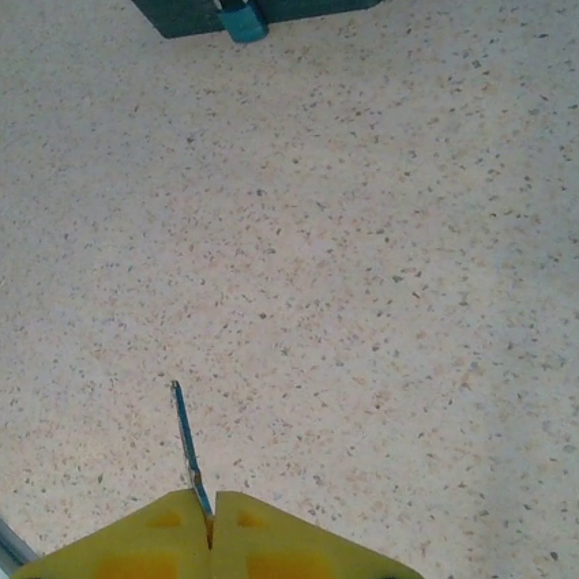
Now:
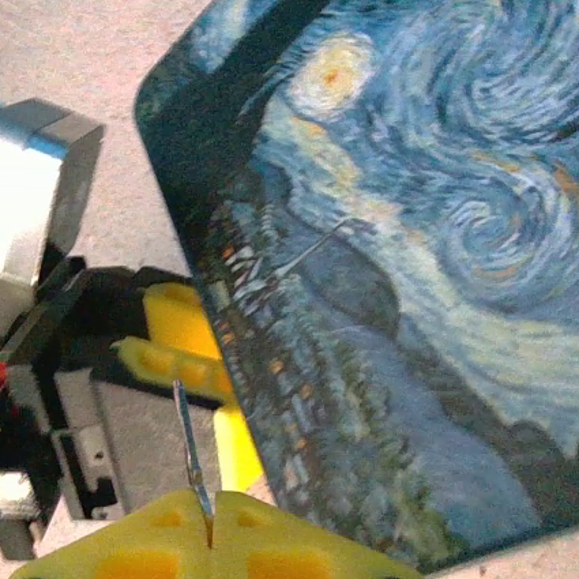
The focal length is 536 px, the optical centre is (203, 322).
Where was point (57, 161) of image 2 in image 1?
out of view
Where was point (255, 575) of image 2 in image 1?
on the gripper
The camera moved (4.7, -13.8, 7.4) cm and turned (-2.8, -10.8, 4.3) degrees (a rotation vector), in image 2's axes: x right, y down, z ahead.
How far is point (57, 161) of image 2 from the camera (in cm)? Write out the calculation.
In image 1: out of view, so can't triangulate
Estimated depth ~ 12.7 cm
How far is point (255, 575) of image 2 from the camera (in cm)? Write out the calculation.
In image 1: it moves with the camera, so can't triangulate
Estimated depth ~ 7.1 cm
